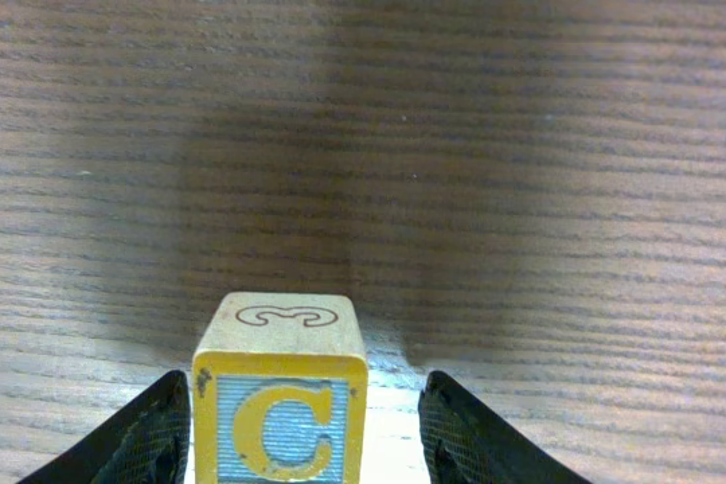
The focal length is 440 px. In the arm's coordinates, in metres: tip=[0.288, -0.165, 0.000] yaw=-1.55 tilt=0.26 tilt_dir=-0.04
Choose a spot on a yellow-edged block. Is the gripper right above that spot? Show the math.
Yellow-edged block: pixel (278, 356)
Spot straight below the gripper: (297, 397)
Offset right in the image ≈ -0.004 m
Offset up in the image ≈ 0.019 m
Image right, in the arm's axes = (cos(yaw), sin(yaw)) = (cos(-1.55), sin(-1.55)) = (0.021, -1.000)
Image up, in the arm's axes = (-sin(yaw), cos(yaw)) = (1.000, 0.021)
Move = offset right × image right + offset up × image up = -0.004 × (0.021, -1.000) + 0.019 × (1.000, 0.021) = (0.019, 0.004) m
Target = tip + move = (0.288, -0.165) + (0.019, 0.004) = (0.307, -0.161) m
Distance to move = √(0.019² + 0.004²) = 0.019 m
Lined up (within 0.02 m)? 0.019 < 0.02, so yes
